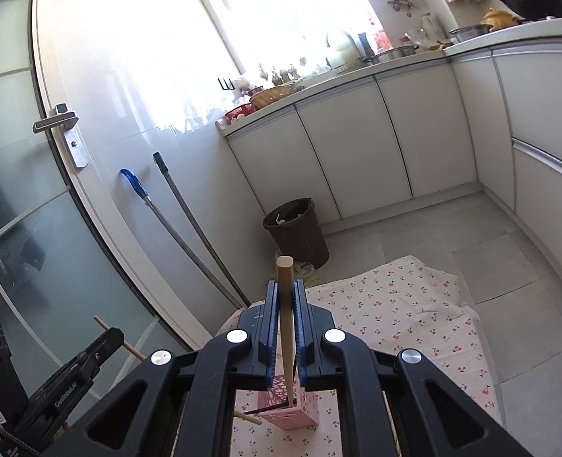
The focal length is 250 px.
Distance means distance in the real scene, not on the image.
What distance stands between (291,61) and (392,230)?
132.8cm

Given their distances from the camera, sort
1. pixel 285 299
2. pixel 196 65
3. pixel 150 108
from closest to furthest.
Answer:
pixel 285 299, pixel 150 108, pixel 196 65

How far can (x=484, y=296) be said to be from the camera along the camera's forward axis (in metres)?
0.581

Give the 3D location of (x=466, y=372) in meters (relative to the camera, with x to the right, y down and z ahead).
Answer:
(0.307, 0.241, 0.266)

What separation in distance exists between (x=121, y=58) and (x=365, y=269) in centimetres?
136.1

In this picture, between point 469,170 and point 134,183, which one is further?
point 469,170

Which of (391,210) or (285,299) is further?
(391,210)

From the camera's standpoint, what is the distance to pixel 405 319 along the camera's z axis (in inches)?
16.73

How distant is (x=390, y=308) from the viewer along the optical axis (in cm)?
47.3

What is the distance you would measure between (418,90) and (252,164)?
92.4 cm

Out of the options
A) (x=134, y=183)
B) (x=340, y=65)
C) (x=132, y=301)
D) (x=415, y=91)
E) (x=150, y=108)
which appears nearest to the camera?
(x=132, y=301)

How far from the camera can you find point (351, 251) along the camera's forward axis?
1.175m

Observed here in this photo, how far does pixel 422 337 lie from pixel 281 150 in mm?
1037

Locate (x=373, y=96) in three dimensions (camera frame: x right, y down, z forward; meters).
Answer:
(0.417, -0.598, 0.937)

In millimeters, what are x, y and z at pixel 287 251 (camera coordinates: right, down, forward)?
(29, 112, 1167)

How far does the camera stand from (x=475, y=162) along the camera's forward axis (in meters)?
0.932

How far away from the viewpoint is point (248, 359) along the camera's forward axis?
0.238ft

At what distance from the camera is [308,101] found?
3.368 ft

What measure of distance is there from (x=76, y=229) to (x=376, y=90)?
46.85 inches

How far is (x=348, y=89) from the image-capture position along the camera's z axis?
951mm

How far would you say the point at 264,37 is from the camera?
1426 mm

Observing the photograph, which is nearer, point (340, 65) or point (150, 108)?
point (150, 108)

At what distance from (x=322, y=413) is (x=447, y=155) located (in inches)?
47.03
